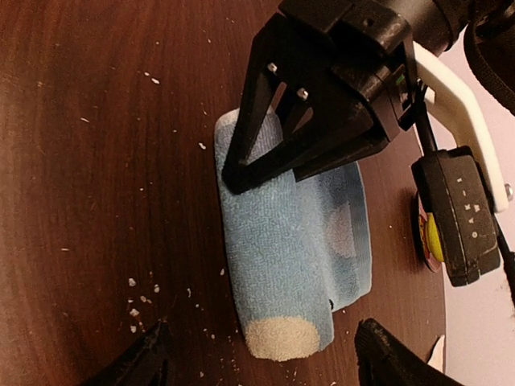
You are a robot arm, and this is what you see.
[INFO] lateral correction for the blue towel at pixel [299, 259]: right
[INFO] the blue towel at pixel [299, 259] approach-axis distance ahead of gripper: 4.0 centimeters
